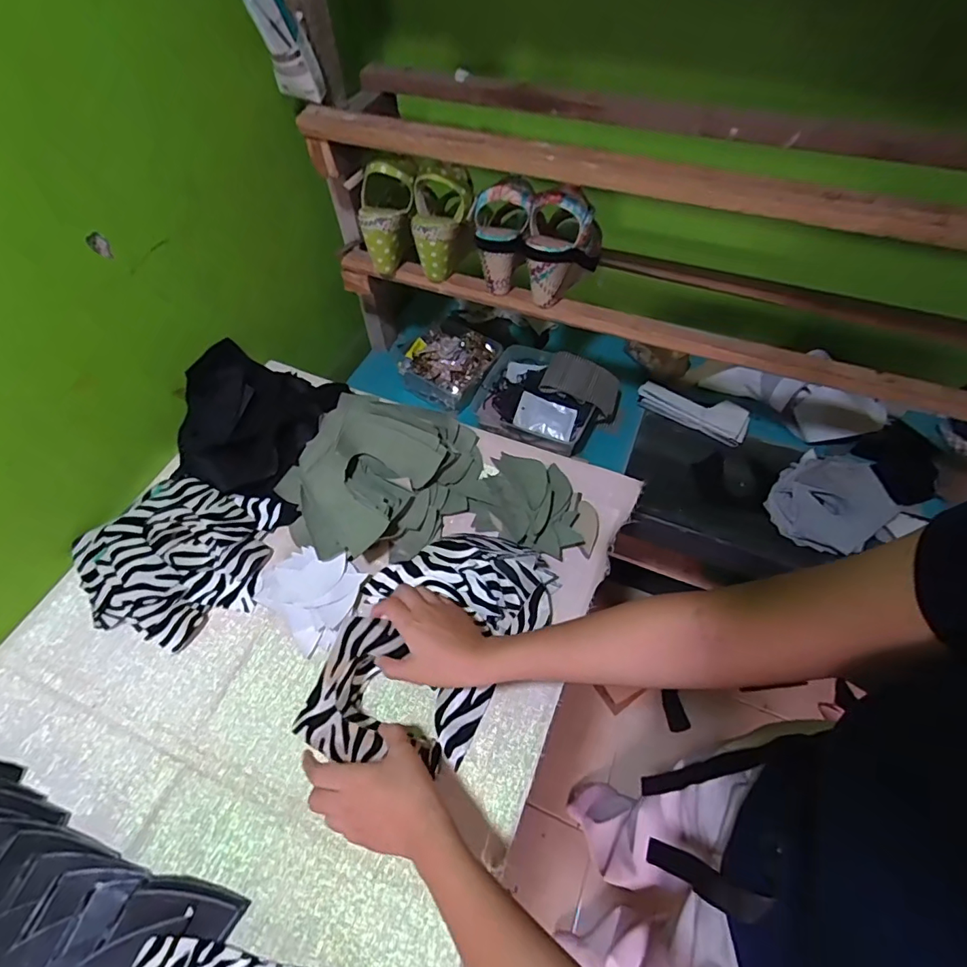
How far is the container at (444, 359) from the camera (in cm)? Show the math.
Edge pixels: (468, 326), (422, 398)
Actual size: about 16.0 cm
Apparent size = sqrt((468 - 422)^2 + (398 - 326)^2) = 85 px
Focal length: about 490 px
Distance from the camera = focal length * actual size / apparent size = 490 * 16.0 / 85 = 92.2 cm
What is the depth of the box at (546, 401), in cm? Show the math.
Edge pixels: (485, 377), (614, 419)
Actual size: about 23.7 cm
Apparent size = sqrt((614 - 485)^2 + (419 - 377)^2) = 136 px
Distance from the camera = focal length * actual size / apparent size = 490 * 23.7 / 136 = 85.4 cm
